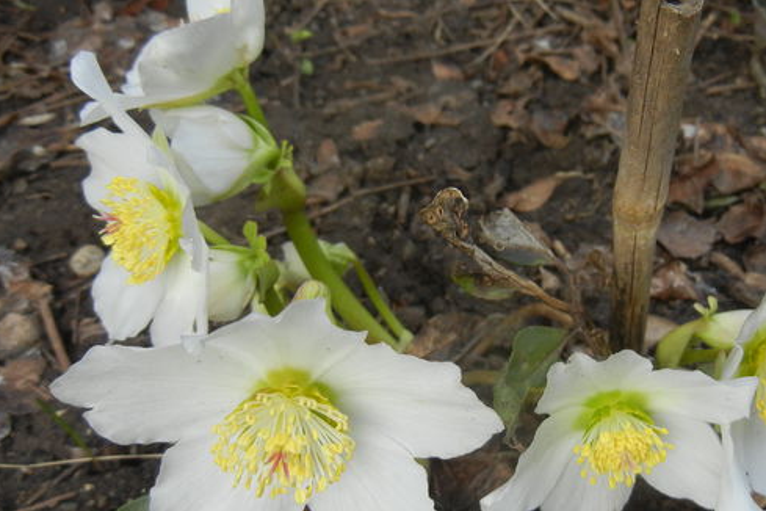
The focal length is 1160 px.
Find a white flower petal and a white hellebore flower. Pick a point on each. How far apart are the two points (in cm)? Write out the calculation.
White flower petal: at (154, 391), depth ≈ 20.8 cm
White hellebore flower: at (287, 439), depth ≈ 21.3 cm
Gap across the image ≈ 2.5 cm
Depth gap = 21.3 - 20.8 = 0.5 cm
Total distance = √(gap across the image² + depth gap²) = √(2.5² + 0.5²) = 2.5 cm
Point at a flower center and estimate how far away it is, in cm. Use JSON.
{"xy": [284, 441], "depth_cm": 21.3}
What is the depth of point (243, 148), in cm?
22.9
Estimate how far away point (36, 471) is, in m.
0.275
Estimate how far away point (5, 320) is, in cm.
30.3
